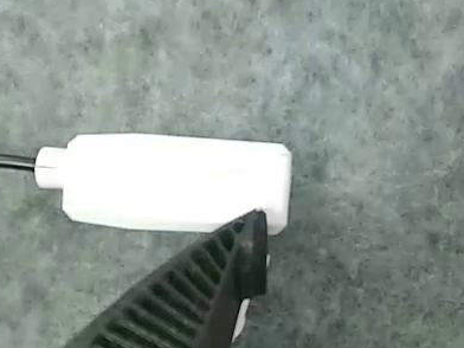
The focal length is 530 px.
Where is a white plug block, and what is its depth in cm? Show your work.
Location: (128, 181)
Opposite edges: (36, 177), (289, 188)
Apparent span = √((289 − 36)² + (188 − 177)²) = 253 px
Actual span ≈ 6.3 cm
Depth = focal length × actual span ÷ apparent span = 530 × 6.3 ÷ 253 = 13.2 cm
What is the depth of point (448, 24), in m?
0.163
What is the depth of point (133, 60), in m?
0.146
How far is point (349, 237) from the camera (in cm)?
15.0
